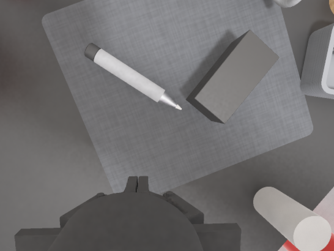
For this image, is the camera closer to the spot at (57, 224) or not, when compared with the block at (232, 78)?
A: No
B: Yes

A

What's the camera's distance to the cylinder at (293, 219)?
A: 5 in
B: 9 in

B

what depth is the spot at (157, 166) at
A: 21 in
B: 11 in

B

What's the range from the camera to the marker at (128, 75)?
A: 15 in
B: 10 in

B

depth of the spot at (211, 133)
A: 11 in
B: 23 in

A

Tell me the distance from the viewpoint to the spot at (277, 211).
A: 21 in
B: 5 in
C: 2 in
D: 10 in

D

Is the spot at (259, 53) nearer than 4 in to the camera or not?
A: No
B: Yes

A

